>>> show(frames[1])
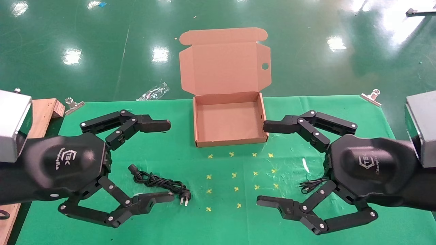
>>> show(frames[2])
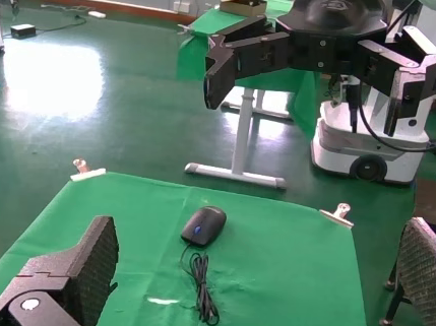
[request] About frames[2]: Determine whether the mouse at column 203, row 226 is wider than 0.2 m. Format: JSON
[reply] {"value": false}
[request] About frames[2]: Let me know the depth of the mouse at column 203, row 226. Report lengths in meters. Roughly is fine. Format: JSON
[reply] {"value_m": 0.81}
